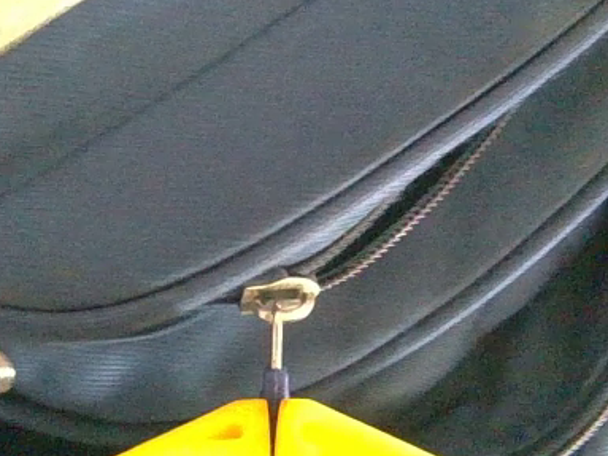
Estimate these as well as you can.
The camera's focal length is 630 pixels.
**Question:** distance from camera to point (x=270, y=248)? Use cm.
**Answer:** 11.3 cm

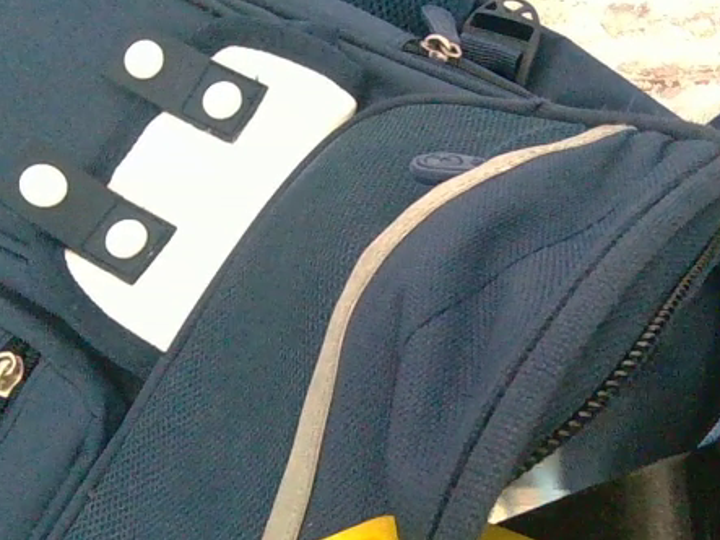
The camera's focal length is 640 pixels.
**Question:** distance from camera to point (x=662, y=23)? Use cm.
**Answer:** 33.4 cm

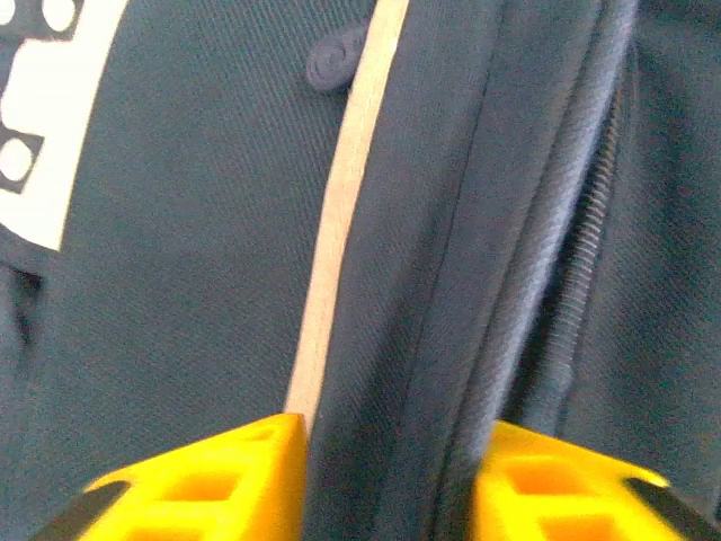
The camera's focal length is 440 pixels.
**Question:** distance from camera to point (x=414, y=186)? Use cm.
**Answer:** 9.3 cm

